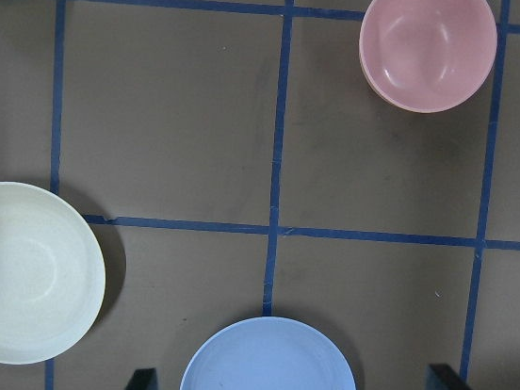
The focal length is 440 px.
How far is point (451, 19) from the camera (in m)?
0.460
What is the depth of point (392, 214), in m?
0.499
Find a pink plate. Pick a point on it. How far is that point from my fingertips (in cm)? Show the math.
Where the fingertips would meet: pixel (288, 376), depth ≈ 16.0 cm
Pink plate: pixel (427, 43), depth ≈ 47.4 cm
Ahead = object depth − fingertip depth = 47.4 − 16.0 = 31.4 cm
Right of the fingertips ≈ 17.3 cm
Down from the fingertips ≈ -24.7 cm
Total distance = √(ahead² + right² + down²) = √(31.4² + 17.3² + (-24.7)²) = 43.5 cm
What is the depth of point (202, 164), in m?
0.490
